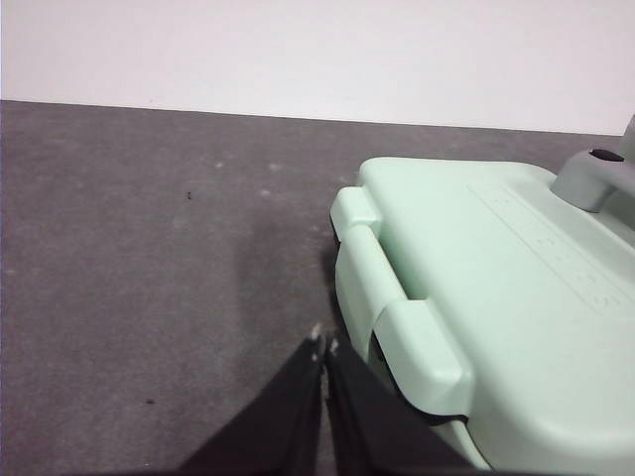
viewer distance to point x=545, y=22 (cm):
70.2
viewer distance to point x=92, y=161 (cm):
48.4
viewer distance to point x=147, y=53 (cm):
62.1
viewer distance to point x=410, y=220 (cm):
27.0
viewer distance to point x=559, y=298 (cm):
21.5
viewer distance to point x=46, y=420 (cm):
22.8
